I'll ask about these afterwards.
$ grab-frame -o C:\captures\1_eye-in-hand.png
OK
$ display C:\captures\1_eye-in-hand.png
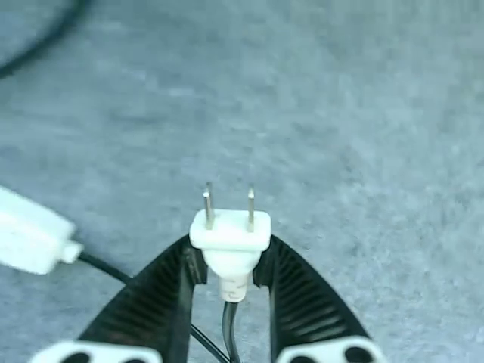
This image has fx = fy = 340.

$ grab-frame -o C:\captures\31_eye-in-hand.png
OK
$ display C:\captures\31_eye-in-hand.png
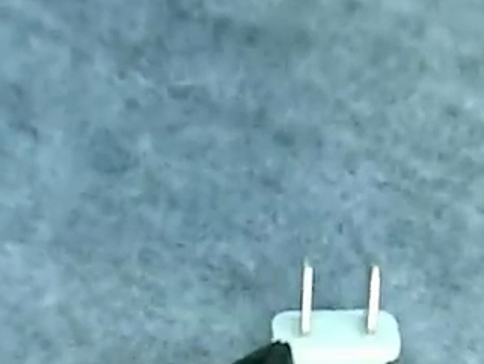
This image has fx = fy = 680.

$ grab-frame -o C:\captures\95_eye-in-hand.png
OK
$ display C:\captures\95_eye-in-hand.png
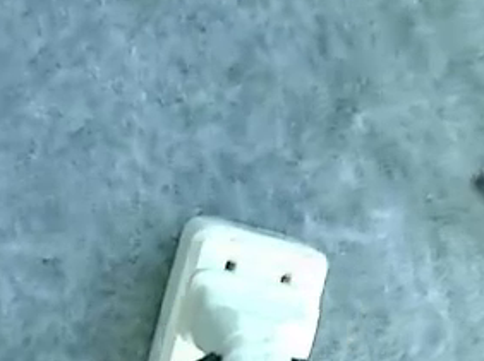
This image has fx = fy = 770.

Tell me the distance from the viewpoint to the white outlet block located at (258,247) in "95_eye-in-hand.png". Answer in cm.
Close to 15.2 cm.
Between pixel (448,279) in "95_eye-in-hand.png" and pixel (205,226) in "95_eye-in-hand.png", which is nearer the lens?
Pixel (205,226) in "95_eye-in-hand.png", by the look of it.
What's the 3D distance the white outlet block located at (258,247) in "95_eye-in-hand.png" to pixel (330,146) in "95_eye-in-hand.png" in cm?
It comes to 3.8 cm.
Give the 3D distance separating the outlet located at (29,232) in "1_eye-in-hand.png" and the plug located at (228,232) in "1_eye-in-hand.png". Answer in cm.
Somewhere around 11.3 cm.
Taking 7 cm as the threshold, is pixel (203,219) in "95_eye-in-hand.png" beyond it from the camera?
Yes.
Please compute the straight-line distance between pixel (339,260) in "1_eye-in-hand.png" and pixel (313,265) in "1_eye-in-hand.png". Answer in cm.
1.5 cm or so.
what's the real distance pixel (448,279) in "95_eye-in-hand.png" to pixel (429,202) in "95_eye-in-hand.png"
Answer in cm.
roughly 2.0 cm
